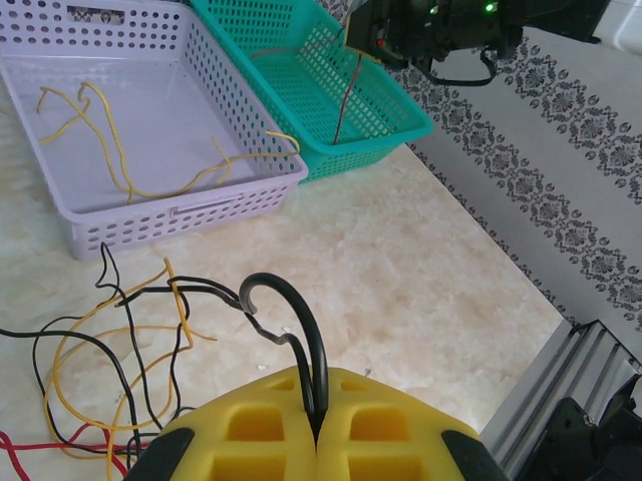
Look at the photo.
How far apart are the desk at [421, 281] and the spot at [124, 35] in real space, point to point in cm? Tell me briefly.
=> Roughly 52.9 centimetres in a straight line.
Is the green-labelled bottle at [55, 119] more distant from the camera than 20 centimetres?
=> I don't see any green-labelled bottle in this image.
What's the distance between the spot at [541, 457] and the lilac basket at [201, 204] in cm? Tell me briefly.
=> Just about 46.8 centimetres.
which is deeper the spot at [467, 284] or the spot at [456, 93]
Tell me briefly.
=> The spot at [456, 93], by depth.
